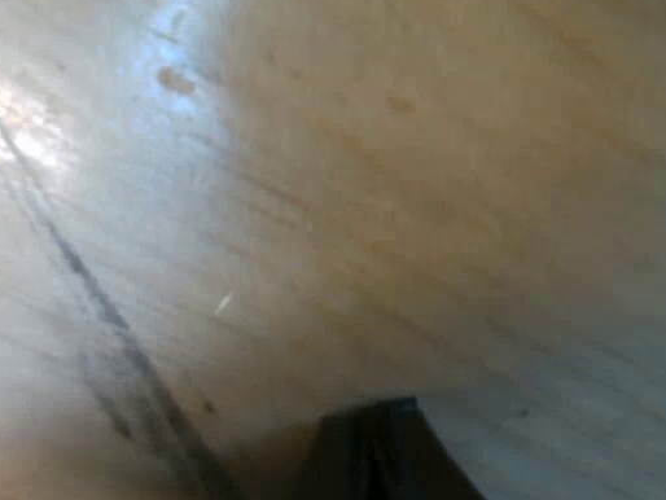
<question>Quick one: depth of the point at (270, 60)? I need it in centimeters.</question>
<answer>About 10.1 cm from the camera.</answer>
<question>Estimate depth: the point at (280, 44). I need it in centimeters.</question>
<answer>10.0 cm, roughly.</answer>
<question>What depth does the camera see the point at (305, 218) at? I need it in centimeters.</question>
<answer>Approximately 10.7 cm.</answer>
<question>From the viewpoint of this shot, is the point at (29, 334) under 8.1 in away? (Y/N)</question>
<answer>Y.</answer>
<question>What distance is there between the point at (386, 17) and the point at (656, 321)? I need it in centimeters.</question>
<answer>roughly 5.7 cm</answer>
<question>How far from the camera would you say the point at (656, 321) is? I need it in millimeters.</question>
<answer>It's 112 mm away.</answer>
